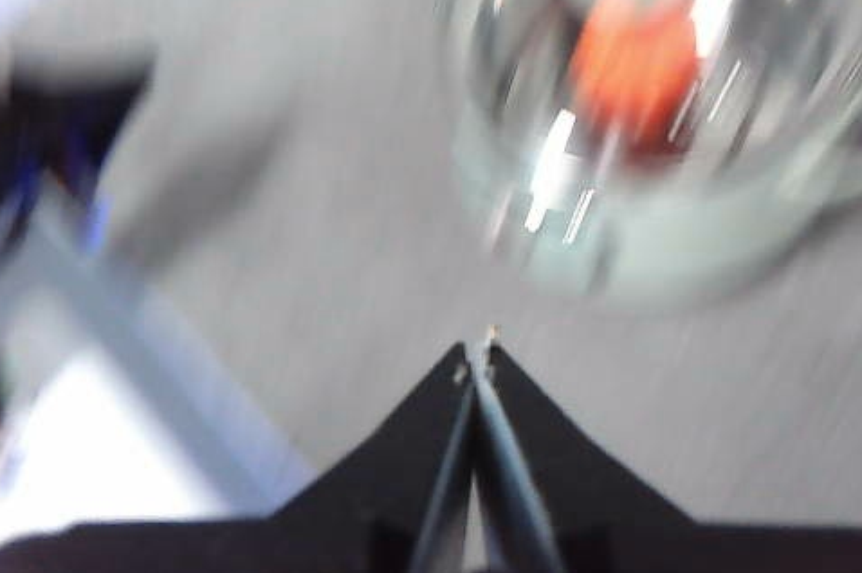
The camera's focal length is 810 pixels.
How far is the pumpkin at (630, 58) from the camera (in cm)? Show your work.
Physical size ≈ 7.8 cm
Opposite edges: (578, 39), (694, 82)
Size in the image = √((694 − 578)² + (82 − 39)²) = 124 px
Distance from the camera = focal length × physical size / size in the image = 810 × 7.8 / 124 = 51.0 cm
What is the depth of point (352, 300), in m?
0.57
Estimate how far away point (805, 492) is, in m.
0.45
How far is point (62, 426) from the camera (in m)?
0.56
